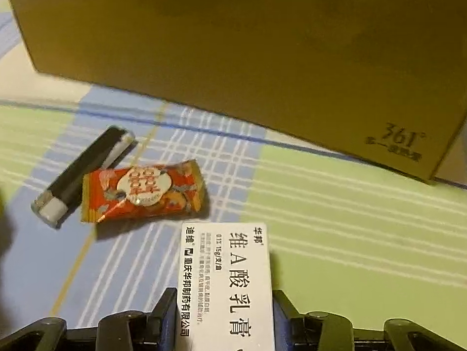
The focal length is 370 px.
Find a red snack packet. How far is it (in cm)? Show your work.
Position in the image: (151, 190)
Endpoints: (83, 196), (204, 187)
Apparent size = √((204 − 83)² + (196 − 187)²) = 121 px
True size ≈ 7.0 cm
Distance from the camera = focal length × true size / apparent size = 370 × 7.0 / 121 = 21.4 cm
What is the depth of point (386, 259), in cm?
18.7
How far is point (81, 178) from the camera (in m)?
0.212
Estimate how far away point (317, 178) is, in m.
0.220
